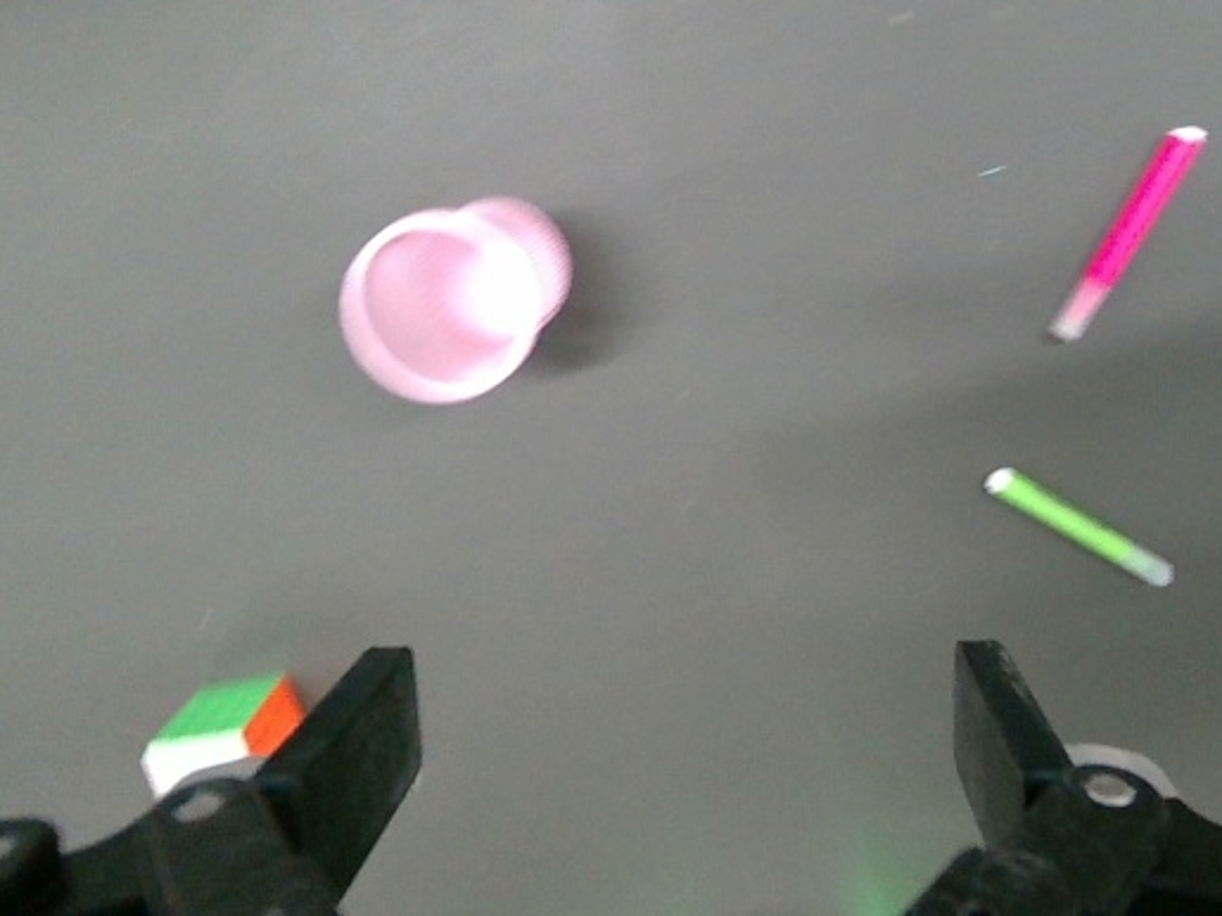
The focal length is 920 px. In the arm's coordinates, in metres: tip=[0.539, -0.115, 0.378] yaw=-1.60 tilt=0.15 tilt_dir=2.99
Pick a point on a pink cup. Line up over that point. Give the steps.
Pink cup: at (452, 302)
Where the gripper would land: (740, 311)
Gap right in the image ≈ -0.165 m
Gap up in the image ≈ 0.011 m
Image right, in the arm's axes = (cos(yaw), sin(yaw)) = (cos(-1.60), sin(-1.60)) = (-0.029, -1.000)
Image up, in the arm's axes = (-sin(yaw), cos(yaw)) = (1.000, -0.029)
Move = gap right × image right + gap up × image up = -0.165 × (-0.029, -1.000) + 0.011 × (1.000, -0.029) = (0.016, 0.165) m
New position = tip + move = (0.539, -0.115) + (0.016, 0.165) = (0.555, 0.050) m
Length of the move = √(0.016² + 0.165²) = 0.166 m
Lined up to begin with (within 0.02 m)? 0.166 ≥ 0.02, so no
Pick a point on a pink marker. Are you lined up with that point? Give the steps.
Pink marker: at (1128, 233)
Where the gripper would land: (740, 311)
Gap right in the image ≈ 0.221 m
Gap up in the image ≈ 0.041 m
Image right, in the arm's axes = (cos(yaw), sin(yaw)) = (cos(-1.60), sin(-1.60)) = (-0.029, -1.000)
Image up, in the arm's axes = (-sin(yaw), cos(yaw)) = (1.000, -0.029)
Move = gap right × image right + gap up × image up = 0.221 × (-0.029, -1.000) + 0.041 × (1.000, -0.029) = (0.035, -0.222) m
New position = tip + move = (0.539, -0.115) + (0.035, -0.222) = (0.574, -0.337) m
Length of the move = √(0.035² + (-0.222)²) = 0.225 m
Lined up (within 0.02 m)? 0.225 ≥ 0.02, so no
